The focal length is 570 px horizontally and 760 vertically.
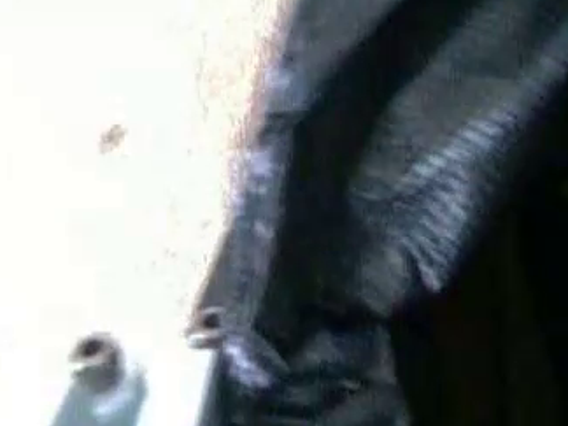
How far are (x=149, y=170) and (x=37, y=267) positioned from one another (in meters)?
0.078

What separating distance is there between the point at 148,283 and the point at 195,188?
0.160ft

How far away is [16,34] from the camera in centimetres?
38.3

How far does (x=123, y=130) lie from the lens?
360 millimetres

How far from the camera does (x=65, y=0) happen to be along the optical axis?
379mm

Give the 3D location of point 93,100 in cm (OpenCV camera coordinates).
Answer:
(-11.3, -5.1, 36.6)

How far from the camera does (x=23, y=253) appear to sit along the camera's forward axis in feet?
1.187

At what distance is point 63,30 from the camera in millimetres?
377

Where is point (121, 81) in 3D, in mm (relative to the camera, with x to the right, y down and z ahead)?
(-96, -60, 364)

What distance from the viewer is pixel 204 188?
1.126 feet

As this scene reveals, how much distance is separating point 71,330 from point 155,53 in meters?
0.131

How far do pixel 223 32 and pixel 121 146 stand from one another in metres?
0.079

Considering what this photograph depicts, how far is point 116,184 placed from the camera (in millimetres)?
356

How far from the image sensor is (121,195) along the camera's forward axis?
0.354 metres

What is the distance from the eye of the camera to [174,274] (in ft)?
1.117

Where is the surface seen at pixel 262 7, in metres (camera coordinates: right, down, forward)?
(-0.012, -0.093, 0.350)
